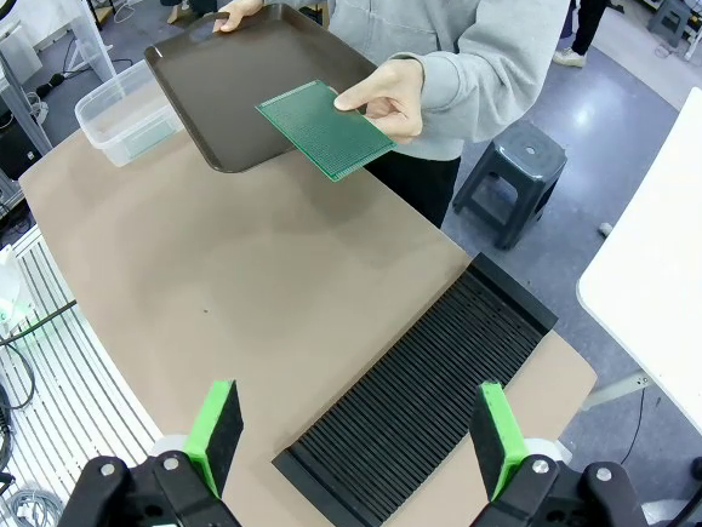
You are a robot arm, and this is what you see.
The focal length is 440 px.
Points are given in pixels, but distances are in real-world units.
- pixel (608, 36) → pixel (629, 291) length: 3.05 metres
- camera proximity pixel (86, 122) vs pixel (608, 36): pixel (86, 122)
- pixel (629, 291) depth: 0.74 metres
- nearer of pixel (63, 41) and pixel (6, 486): pixel (6, 486)
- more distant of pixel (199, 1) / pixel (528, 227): pixel (199, 1)
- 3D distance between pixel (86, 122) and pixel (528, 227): 1.71 metres
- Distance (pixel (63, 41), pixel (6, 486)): 3.05 metres
